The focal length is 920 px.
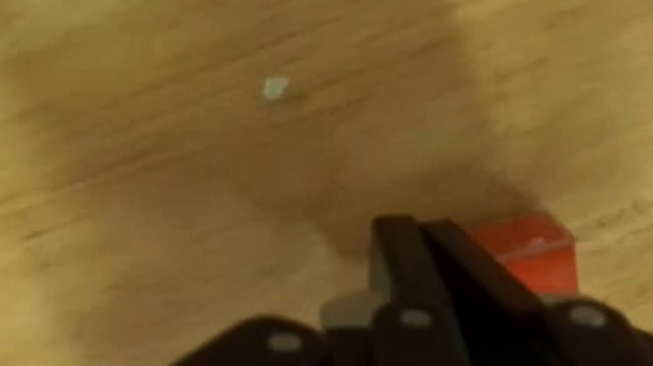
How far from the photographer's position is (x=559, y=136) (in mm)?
183

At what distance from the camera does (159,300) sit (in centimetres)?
18.0

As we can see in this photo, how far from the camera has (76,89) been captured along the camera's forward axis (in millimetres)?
162

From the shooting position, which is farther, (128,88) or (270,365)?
(128,88)

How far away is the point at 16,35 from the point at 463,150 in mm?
86

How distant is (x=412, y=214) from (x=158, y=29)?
6.2 cm

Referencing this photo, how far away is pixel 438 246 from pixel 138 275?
0.060 metres

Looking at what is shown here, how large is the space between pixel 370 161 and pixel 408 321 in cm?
5.6

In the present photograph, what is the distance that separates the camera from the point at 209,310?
7.20 inches

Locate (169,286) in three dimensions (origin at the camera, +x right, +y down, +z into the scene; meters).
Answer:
(-0.031, 0.021, 0.179)

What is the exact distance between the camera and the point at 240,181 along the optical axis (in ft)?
0.571

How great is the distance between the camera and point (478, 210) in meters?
0.186

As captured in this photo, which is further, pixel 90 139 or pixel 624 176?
pixel 624 176

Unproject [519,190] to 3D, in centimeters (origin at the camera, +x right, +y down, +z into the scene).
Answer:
(3.8, 0.2, 18.6)

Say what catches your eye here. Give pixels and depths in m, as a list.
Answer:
- red block (536, 252): 0.176 m

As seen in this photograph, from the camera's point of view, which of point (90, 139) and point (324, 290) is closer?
point (90, 139)

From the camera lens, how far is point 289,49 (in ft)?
0.546

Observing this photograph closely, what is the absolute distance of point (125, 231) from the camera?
173 millimetres
